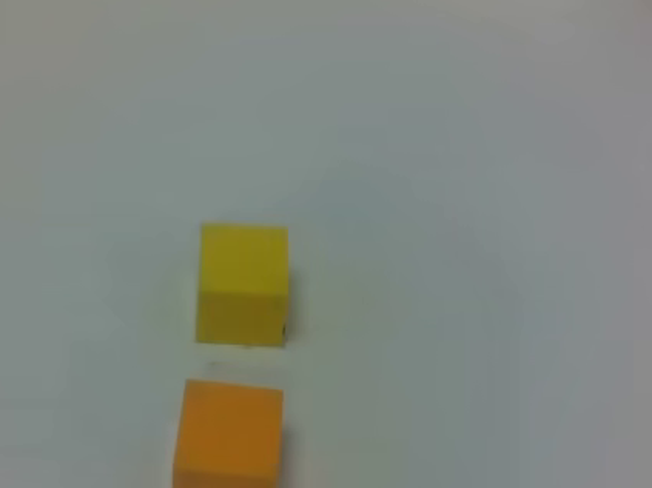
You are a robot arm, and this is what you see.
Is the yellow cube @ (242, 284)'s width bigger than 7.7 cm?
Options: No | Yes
No
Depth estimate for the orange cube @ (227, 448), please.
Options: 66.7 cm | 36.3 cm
36.3 cm
